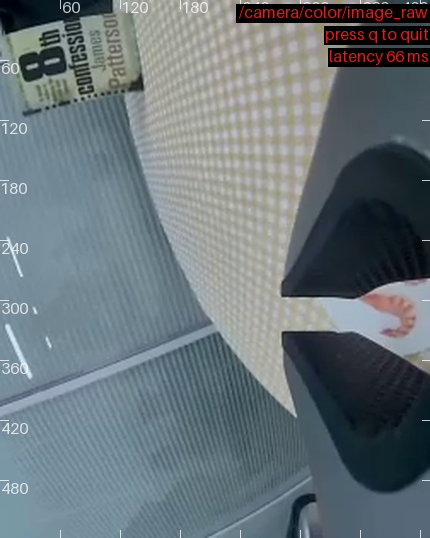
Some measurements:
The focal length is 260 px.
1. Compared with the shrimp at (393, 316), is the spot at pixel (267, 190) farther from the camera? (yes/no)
yes
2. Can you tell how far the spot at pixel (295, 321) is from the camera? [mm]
~346 mm
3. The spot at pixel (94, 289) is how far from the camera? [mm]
~717 mm
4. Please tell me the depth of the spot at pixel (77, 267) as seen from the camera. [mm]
~695 mm
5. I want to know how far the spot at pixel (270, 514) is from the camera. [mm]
~1078 mm
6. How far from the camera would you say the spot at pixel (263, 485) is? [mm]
~1038 mm
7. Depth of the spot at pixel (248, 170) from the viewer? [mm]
~336 mm
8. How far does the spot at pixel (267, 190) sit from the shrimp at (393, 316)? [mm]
~195 mm
